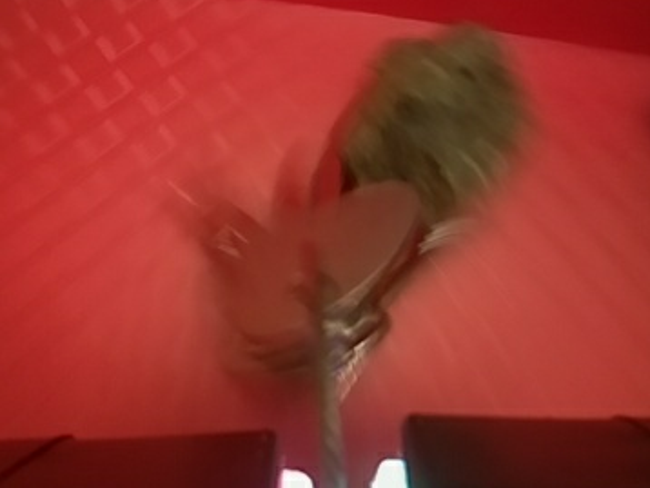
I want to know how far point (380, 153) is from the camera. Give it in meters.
0.109 meters
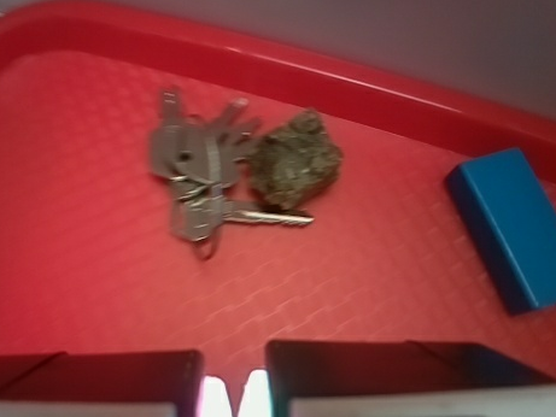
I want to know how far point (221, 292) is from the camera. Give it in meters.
0.150 meters
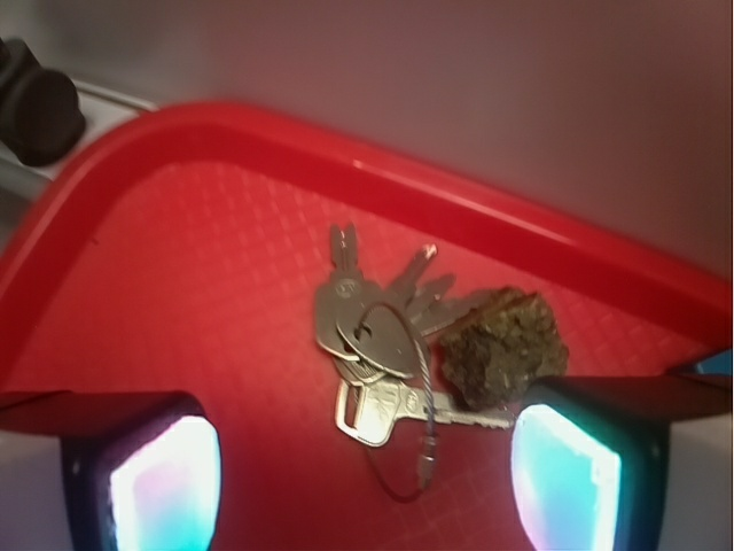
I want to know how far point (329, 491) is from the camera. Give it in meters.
0.112 meters
